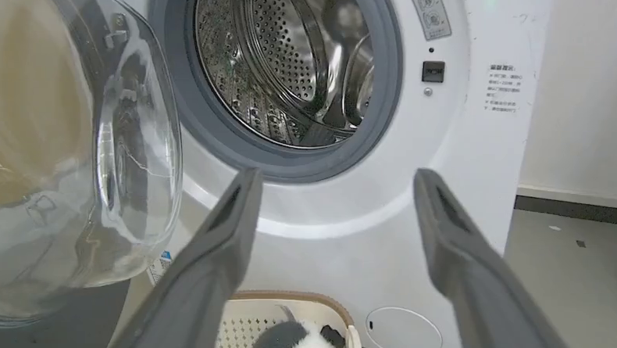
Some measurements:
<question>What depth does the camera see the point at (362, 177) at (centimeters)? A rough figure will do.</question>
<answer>48</answer>
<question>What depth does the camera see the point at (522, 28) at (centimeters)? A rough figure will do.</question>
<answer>32</answer>
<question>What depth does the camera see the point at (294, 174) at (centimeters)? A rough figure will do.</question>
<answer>52</answer>
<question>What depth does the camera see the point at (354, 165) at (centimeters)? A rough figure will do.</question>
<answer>48</answer>
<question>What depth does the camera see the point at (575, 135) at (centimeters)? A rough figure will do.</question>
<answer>79</answer>
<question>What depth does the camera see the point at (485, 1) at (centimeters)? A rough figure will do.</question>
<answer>32</answer>
